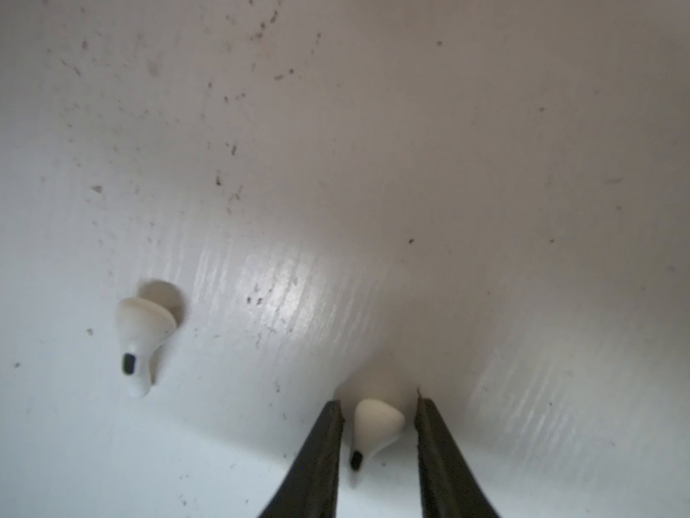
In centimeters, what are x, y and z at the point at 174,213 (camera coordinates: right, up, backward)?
(-4.9, 1.3, -9.1)

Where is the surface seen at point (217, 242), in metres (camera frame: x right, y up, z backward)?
(-0.037, 0.005, -0.092)

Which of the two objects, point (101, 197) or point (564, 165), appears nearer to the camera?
point (564, 165)

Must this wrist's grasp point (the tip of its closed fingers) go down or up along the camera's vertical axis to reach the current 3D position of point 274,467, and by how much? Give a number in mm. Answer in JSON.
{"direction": "down", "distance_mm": 21}

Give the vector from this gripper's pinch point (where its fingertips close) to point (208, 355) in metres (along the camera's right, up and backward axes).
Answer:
(-0.054, 0.019, -0.005)

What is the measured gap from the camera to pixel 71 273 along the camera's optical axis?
0.326 ft

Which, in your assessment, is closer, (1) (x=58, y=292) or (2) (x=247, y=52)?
(2) (x=247, y=52)

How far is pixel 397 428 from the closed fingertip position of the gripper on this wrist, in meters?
0.008

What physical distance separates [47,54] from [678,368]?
0.660 ft

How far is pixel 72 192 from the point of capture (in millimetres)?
94

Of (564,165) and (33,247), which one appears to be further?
(33,247)

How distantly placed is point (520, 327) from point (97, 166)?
0.435ft

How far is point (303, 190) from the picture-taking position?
8.5 cm

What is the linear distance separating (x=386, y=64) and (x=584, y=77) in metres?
0.052

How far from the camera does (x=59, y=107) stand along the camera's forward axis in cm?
8.9

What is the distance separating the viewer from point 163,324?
9.0 centimetres

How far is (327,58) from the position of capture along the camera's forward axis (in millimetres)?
77

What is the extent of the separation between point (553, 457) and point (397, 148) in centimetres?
10.8

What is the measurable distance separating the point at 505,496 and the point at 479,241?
0.283ft

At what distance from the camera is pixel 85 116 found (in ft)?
0.292

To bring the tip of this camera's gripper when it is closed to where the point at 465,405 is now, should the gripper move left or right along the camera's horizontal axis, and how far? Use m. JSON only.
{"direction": "right", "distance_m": 0.030}

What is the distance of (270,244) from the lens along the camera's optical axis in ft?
0.295

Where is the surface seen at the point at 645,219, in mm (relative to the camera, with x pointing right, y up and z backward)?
(85, 11, -72)

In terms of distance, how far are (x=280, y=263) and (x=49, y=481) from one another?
0.115m

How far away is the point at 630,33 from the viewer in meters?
0.064
